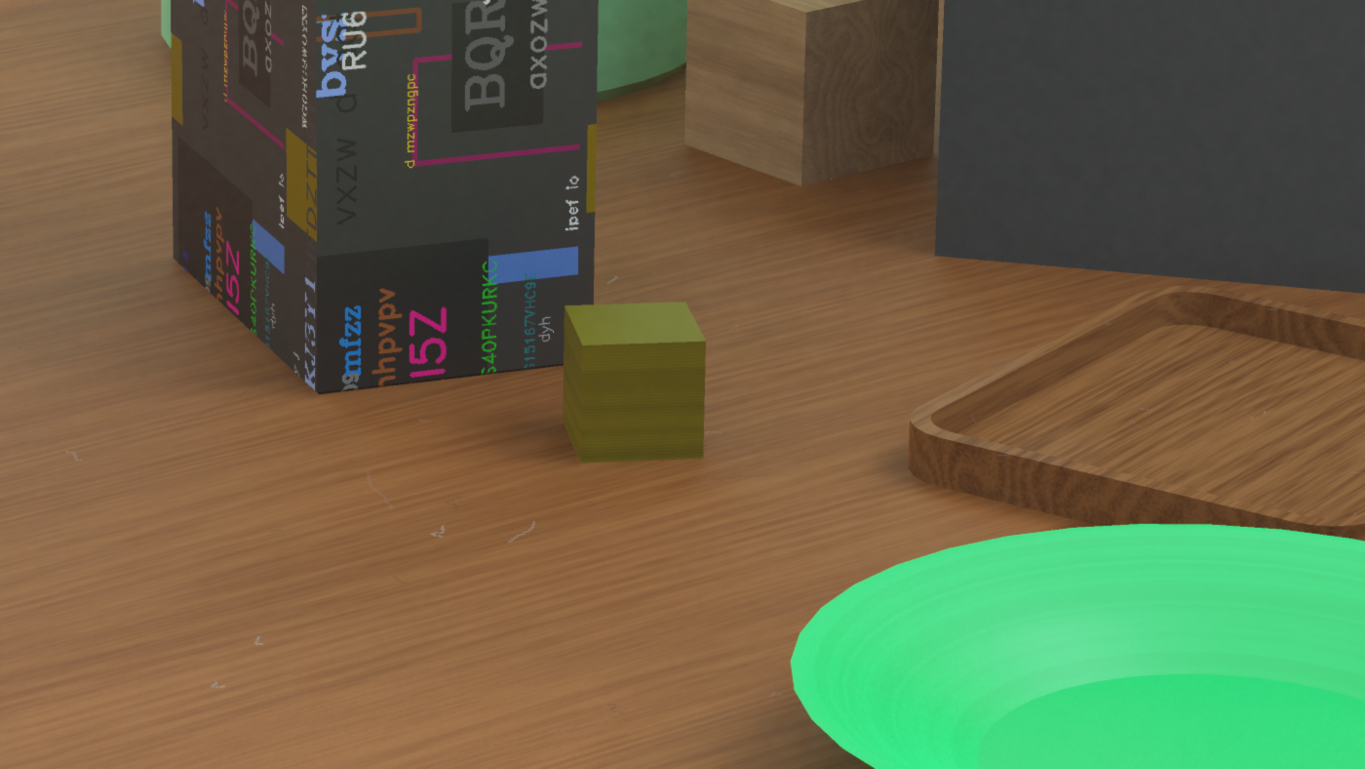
- Camera distance of the block at pixel (634, 382) (cm)? A rough figure will do.
- approx. 116cm
- When you look at this picture and think about how far things are from the camera, which would you say is nearer, pixel (270, 640) or pixel (1034, 158)?
- pixel (270, 640)
- In this picture, how far from the camera is pixel (1142, 293) (cm)? A rough figure will do.
- approx. 125cm
- Is pixel (896, 588) further back in the scene than pixel (775, 163)?
- no
- Range to pixel (335, 342) (cm)? A rough figure will do.
- approx. 120cm
